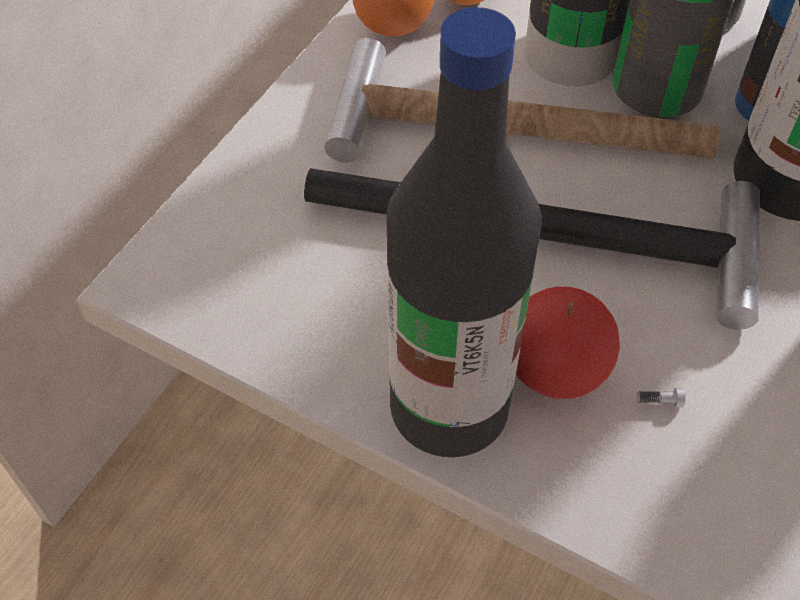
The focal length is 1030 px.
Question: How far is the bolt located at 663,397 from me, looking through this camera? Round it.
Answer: Around 25 inches.

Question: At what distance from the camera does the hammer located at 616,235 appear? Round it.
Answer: Around 28 inches.

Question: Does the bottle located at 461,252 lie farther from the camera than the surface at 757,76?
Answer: No.

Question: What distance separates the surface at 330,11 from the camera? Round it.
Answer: Around 56 inches.

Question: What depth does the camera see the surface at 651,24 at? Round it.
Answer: Around 29 inches.

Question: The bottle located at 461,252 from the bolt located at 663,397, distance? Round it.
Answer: Around 9 inches.

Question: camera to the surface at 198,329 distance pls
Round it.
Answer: Around 27 inches.

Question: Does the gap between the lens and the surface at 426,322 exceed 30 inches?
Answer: No.

